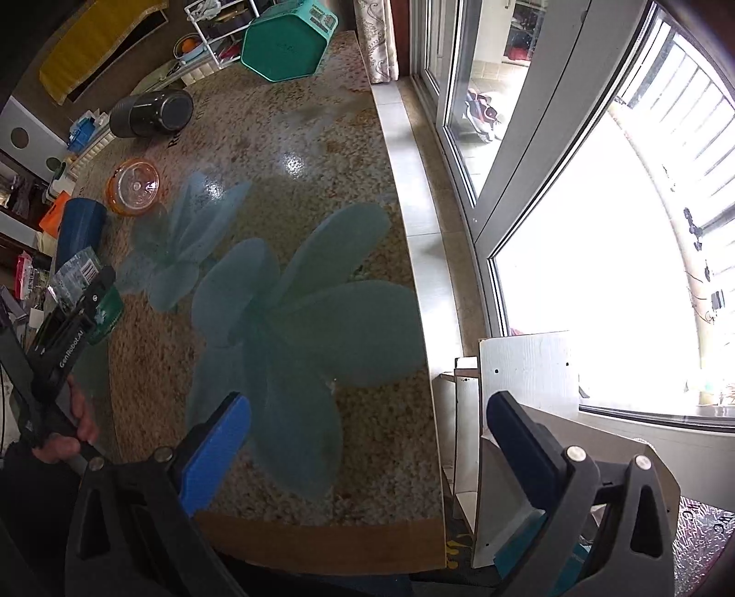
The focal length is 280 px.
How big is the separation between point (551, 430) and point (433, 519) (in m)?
0.185

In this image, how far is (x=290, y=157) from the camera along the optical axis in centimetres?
22.3

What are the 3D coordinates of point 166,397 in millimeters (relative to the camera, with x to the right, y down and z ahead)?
(-181, 76, 195)

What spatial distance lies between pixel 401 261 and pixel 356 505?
17.9 cm

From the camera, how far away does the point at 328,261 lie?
201mm

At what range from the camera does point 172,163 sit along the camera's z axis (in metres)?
0.247

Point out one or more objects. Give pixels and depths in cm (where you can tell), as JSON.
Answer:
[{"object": "window wall", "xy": [574, 184]}, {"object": "granite table", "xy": [299, 137], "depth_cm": 22.7}, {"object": "white board", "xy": [524, 367], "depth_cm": 39.2}]

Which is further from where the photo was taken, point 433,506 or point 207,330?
point 207,330

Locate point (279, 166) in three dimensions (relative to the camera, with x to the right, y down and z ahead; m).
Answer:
(-0.083, -0.133, 0.223)

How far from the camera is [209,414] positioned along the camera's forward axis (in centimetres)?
18.9

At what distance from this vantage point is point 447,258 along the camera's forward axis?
988 millimetres

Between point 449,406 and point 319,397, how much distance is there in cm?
65.1

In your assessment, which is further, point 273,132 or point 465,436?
point 465,436

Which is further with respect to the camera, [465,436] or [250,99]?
[465,436]

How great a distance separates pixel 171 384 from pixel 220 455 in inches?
6.66

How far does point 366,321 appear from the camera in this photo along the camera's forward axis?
191 mm

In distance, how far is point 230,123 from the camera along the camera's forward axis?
24.6cm

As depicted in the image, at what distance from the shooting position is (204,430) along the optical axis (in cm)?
7.7
